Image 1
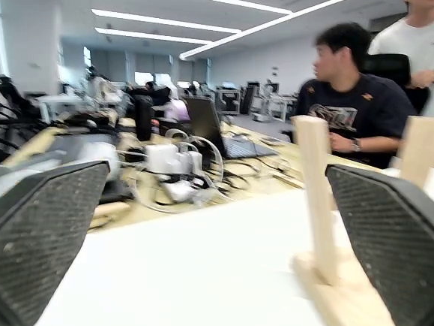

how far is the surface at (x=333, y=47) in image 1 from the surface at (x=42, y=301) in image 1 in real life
127.7 cm
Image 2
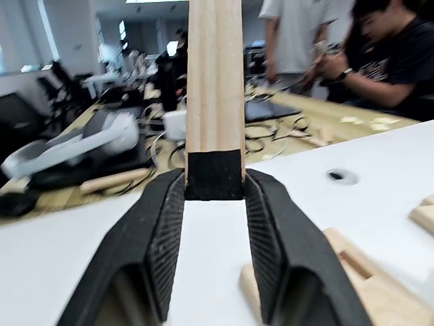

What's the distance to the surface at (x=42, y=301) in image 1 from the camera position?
6.0 cm
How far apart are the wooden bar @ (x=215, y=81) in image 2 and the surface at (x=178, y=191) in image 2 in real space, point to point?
6.5 cm
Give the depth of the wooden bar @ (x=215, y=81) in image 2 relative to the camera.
11.2 cm
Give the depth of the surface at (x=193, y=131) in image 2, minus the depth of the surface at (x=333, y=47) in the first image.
-93.8 cm
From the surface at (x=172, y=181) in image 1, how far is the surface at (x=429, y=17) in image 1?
149.1 cm
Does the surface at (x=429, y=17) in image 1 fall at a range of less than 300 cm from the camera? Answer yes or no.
yes
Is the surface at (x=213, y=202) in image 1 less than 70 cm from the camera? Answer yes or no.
yes
